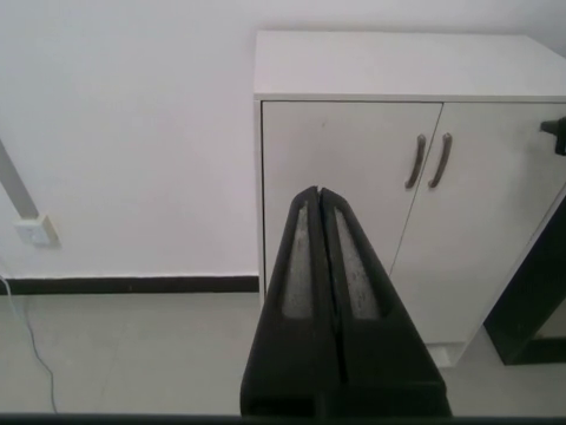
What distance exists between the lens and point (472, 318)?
99.5 cm

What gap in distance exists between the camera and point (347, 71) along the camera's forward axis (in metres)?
0.64

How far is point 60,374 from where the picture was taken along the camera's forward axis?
1.15 metres

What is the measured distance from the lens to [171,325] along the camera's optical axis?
1.26 m

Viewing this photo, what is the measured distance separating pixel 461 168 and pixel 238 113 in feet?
1.69

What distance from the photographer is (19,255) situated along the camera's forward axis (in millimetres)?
1219

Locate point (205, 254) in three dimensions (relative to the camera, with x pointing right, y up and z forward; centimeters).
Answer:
(-24.9, -13.5, 124.1)

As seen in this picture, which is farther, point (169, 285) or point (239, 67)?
point (169, 285)

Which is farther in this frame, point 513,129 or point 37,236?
point 37,236

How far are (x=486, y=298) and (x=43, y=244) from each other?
4.170ft

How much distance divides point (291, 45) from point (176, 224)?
0.64m

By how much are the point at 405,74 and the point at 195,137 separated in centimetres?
53.6

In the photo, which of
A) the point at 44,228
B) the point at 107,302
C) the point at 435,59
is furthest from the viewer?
the point at 107,302

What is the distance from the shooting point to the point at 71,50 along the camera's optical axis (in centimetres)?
82.3

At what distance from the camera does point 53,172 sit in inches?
40.12

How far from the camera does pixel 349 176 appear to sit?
67.0 cm

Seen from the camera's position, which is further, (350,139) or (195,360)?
(195,360)

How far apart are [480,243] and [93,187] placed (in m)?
0.97

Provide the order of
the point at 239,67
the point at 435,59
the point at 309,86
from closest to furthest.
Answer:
the point at 309,86 → the point at 435,59 → the point at 239,67

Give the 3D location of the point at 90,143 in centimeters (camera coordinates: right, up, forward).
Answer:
(-48.1, 17.2, 96.5)

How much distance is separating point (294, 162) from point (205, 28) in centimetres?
38.7

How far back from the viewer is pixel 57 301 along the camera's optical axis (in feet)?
4.30

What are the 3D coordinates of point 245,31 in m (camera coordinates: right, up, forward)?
(-0.078, 0.379, 0.811)
